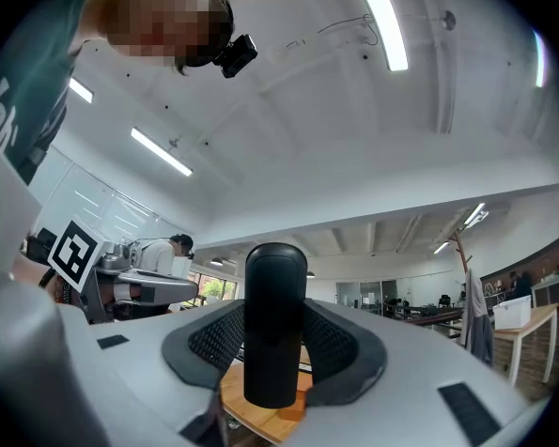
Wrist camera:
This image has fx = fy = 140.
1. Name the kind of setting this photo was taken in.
A large indoor workspace
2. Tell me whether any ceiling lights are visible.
Yes, several are visible.
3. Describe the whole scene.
A gripper with dark, textured fingers holds a black, rounded upright object in the center of the view. Behind it is a large white room with long ceiling lights, tables and a few people. A person wearing a head-mounted device leans in at the upper left, and a black-and-white square marker is visible on the left.
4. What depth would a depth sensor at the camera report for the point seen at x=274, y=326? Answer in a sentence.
Seen from the camera, the point seen at x=274, y=326 lies at a depth of 0.3 ft.
